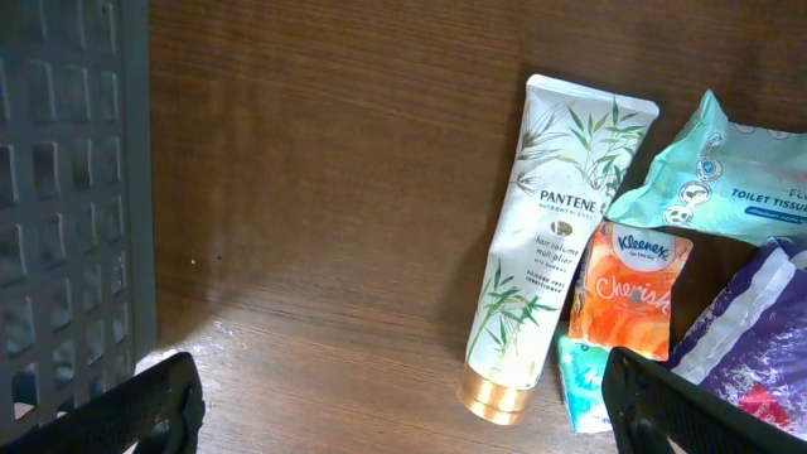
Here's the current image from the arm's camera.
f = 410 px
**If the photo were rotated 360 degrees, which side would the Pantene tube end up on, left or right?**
right

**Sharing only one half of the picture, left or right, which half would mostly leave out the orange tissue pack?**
left

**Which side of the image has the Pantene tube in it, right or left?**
right

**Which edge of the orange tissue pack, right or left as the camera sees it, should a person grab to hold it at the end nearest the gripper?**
left

